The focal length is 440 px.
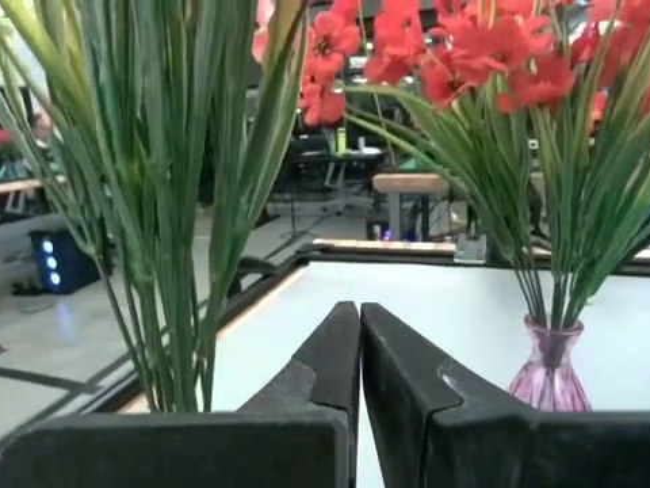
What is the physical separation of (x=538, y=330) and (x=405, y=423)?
0.28 metres

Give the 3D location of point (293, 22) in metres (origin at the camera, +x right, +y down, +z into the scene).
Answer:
(-0.009, -0.062, 0.122)

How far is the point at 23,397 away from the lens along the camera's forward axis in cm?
193.2

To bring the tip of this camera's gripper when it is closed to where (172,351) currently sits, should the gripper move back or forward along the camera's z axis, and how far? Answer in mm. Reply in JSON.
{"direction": "forward", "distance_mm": 22}

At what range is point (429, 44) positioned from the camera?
0.24 metres

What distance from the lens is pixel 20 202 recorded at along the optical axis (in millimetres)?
3077

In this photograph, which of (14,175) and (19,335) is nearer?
(19,335)

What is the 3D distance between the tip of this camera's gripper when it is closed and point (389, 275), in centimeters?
63.5

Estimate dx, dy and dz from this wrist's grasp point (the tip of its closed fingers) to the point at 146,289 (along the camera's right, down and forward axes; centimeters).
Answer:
(-5.8, -0.7, 1.3)

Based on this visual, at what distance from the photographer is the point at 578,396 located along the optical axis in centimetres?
31.4

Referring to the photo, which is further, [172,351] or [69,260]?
[69,260]

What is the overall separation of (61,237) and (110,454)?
3.58 metres

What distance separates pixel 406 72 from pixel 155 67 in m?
0.18

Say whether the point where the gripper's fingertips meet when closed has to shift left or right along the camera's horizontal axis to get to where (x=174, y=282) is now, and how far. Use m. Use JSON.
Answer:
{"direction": "left", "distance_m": 0.050}

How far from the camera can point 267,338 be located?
0.55 metres

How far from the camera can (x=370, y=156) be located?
4713 mm

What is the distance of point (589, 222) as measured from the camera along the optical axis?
273 mm

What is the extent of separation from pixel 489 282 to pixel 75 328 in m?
2.64

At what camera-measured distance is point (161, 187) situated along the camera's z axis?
0.363ft

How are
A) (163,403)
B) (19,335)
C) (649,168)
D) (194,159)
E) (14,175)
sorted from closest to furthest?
(194,159), (163,403), (649,168), (19,335), (14,175)

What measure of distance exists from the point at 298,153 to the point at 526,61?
185.91 inches

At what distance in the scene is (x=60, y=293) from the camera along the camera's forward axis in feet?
10.32

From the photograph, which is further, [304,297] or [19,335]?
[19,335]

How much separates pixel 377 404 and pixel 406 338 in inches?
0.57

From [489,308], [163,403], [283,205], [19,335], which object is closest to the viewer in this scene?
[163,403]

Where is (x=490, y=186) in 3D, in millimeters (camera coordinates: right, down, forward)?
(106, -37, 284)

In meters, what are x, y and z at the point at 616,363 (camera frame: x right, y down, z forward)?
(0.300, 0.124, 0.452)
